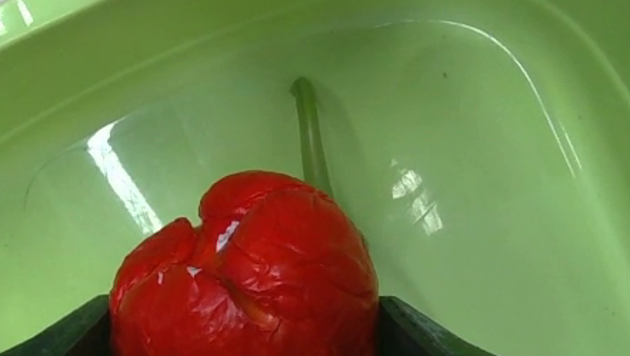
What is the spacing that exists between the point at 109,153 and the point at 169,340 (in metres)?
0.105

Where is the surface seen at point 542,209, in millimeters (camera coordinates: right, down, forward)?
(72, 10, 205)

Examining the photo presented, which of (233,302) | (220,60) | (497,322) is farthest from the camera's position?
(497,322)

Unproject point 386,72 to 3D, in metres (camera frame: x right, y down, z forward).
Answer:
(0.022, -0.033, 0.194)

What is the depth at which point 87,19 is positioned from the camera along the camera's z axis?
120 mm

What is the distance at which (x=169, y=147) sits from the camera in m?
0.199

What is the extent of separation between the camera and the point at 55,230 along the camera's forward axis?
205 millimetres

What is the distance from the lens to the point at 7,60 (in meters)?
0.125

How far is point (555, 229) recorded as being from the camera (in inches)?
8.15

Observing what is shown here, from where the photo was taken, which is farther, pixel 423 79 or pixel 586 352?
pixel 586 352

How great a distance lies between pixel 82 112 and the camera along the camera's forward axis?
0.192 meters

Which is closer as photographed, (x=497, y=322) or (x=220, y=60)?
(x=220, y=60)

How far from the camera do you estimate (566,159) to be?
201 mm

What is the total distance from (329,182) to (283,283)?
0.306 feet

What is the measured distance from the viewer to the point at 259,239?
4.53 inches

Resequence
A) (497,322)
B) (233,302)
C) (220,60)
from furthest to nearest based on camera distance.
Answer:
1. (497,322)
2. (220,60)
3. (233,302)

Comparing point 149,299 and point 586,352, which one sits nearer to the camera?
point 149,299

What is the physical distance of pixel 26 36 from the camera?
116mm

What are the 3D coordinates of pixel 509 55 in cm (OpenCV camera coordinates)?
(5.8, -3.7, 19.2)

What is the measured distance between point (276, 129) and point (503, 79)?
0.072 m

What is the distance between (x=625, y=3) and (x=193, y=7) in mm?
101

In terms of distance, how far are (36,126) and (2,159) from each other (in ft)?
0.059
